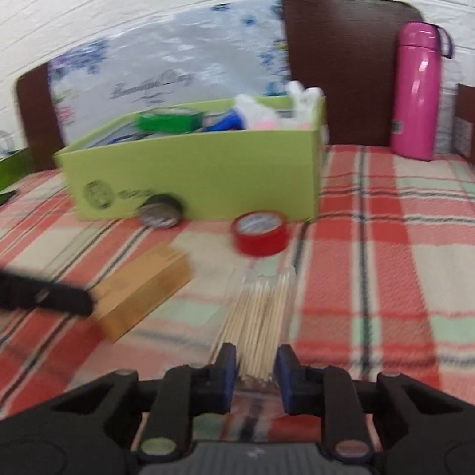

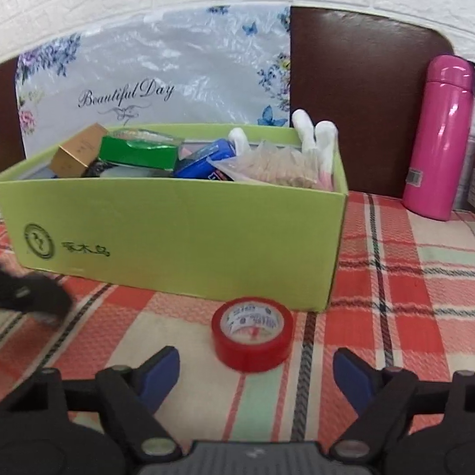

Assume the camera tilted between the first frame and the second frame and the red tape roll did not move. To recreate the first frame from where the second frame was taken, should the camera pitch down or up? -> Down.
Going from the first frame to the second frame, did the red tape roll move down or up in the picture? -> Down.
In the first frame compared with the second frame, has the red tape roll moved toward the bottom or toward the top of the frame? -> Toward the top.
